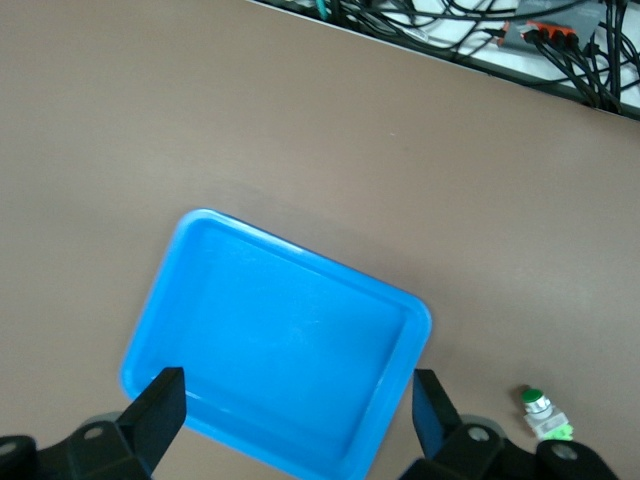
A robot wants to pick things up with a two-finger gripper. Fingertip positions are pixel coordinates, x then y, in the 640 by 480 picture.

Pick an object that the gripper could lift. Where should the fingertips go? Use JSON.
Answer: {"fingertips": [[516, 421], [560, 399]]}

